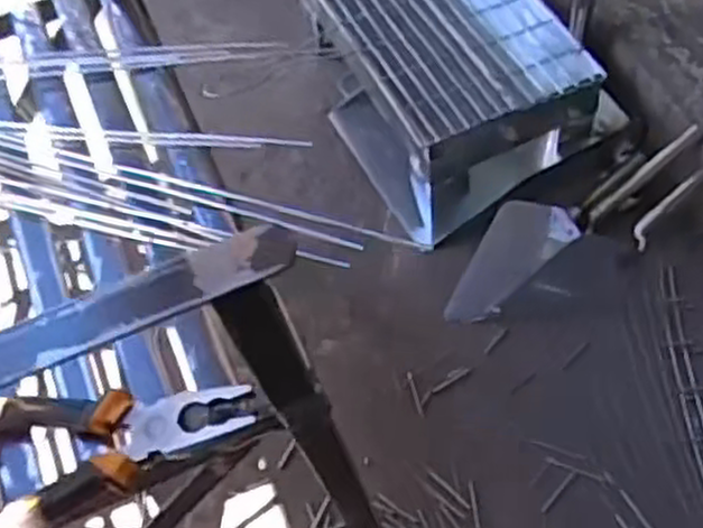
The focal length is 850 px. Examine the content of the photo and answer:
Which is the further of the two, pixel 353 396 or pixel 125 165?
pixel 353 396

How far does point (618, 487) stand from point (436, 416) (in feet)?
0.65

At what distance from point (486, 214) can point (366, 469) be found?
1.101ft

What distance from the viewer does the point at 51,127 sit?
0.61 m

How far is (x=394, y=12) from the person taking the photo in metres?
1.01

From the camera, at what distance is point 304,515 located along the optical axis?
0.86m

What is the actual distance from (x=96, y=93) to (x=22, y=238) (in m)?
0.12

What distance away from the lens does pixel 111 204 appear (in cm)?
56.5

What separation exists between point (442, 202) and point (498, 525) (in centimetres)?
36.6

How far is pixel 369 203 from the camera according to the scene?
3.530 feet

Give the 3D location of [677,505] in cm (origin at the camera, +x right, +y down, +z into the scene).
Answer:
(32.2, 23.8, 82.4)

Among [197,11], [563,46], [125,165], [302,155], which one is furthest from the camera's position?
[197,11]

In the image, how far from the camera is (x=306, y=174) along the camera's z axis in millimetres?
1111

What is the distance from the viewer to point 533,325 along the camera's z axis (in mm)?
919

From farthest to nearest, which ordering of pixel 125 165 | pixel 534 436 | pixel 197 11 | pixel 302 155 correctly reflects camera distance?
pixel 197 11, pixel 302 155, pixel 534 436, pixel 125 165

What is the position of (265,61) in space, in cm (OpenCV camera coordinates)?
(-11.6, -27.4, 115.8)

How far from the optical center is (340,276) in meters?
1.01

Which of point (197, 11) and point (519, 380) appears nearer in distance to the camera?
point (519, 380)

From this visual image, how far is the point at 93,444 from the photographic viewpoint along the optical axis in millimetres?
473

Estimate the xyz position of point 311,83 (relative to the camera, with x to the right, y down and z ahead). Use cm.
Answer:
(-5.4, -24.7, 117.0)

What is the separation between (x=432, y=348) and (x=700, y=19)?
21.15 inches

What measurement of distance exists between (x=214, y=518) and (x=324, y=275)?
0.970 feet
